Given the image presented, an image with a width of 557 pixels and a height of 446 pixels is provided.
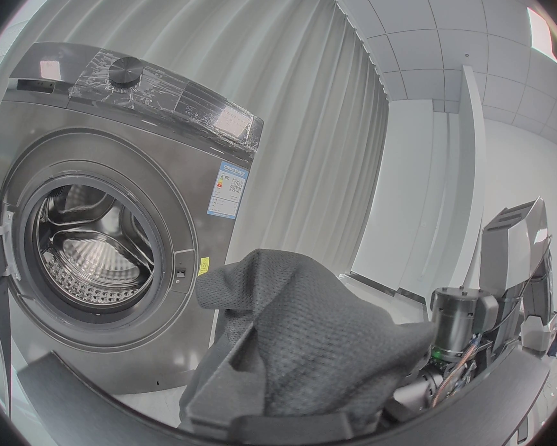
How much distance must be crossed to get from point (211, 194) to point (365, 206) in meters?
2.153

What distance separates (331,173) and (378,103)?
1.549 meters

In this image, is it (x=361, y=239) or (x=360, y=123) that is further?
(x=361, y=239)

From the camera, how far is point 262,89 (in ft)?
2.456

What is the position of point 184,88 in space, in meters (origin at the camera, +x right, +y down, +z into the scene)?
(-0.166, -0.237, 0.220)

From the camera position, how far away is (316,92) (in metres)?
0.949

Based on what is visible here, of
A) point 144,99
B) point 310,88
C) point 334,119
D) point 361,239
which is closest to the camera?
point 144,99

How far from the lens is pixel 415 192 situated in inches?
71.77

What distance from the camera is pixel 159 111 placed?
202 millimetres

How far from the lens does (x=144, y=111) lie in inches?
7.43

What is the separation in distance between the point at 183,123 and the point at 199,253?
250 mm

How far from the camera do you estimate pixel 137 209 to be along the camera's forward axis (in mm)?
233

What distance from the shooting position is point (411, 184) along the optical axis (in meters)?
1.863

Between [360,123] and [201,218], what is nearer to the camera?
[201,218]

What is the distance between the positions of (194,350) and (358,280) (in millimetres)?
2338

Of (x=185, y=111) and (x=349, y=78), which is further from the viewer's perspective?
(x=349, y=78)

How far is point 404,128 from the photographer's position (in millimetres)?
1917

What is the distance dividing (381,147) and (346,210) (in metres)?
1.291

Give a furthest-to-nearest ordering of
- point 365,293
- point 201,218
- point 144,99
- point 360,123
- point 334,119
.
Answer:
1. point 365,293
2. point 360,123
3. point 334,119
4. point 201,218
5. point 144,99

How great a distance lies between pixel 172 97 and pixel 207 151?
0.384 feet

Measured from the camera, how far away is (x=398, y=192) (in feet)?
6.485

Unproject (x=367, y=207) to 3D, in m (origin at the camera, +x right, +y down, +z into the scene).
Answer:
(1.201, -0.205, 2.095)

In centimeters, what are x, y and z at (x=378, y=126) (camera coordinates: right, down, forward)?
(132.9, -128.7, 181.6)
